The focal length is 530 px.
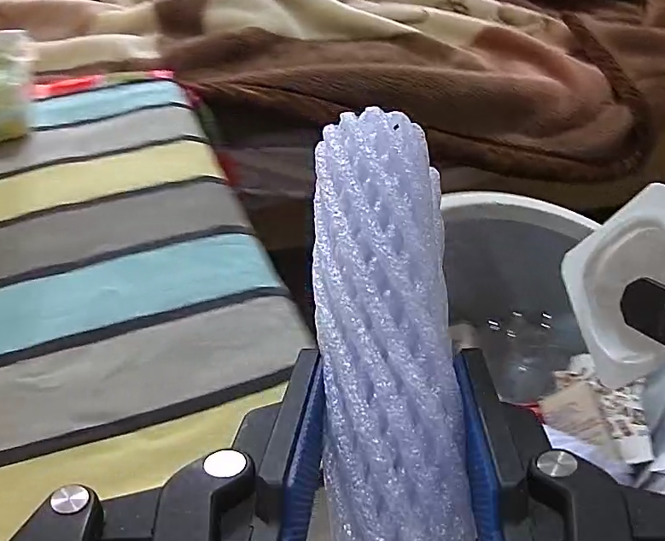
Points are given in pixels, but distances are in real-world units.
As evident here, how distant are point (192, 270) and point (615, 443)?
26.0 centimetres

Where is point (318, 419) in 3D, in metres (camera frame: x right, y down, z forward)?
(-0.003, 0.029, 0.100)

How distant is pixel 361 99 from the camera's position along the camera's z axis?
536mm

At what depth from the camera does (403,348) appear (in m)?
0.105

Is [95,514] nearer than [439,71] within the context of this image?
Yes

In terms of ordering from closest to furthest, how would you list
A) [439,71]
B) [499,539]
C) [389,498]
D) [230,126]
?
[499,539], [389,498], [230,126], [439,71]

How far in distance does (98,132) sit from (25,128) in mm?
59

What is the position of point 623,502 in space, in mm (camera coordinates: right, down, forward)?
(42, 36, 65)

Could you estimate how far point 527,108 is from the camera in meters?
0.621

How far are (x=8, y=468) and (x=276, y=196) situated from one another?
418mm

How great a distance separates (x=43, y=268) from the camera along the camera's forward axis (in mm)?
261

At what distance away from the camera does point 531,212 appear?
0.347 meters

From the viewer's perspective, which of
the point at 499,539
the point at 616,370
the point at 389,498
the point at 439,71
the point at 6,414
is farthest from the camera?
the point at 439,71

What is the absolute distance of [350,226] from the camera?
12.0 cm

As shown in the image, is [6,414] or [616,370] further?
[6,414]

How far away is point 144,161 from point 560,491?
1.085ft

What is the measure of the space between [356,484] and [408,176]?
0.071 meters

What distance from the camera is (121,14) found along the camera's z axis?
1.980 ft

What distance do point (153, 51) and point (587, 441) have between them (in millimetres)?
575

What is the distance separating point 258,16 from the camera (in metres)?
0.629

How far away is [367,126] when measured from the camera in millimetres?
132

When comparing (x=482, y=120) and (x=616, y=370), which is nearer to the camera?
(x=616, y=370)

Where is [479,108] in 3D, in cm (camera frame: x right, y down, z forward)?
(17.4, -19.4, 59.0)
